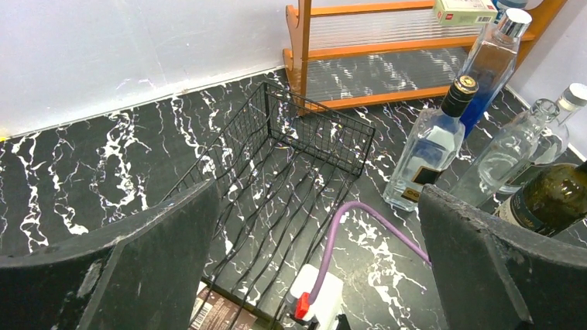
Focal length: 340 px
Horizontal direction for moving the bottle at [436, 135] to the brown label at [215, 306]? (left/right)
Answer:
left
Is 5 cm forward too far, in the sense that the gripper's fingertips would go past the brown label?
Answer:
Yep
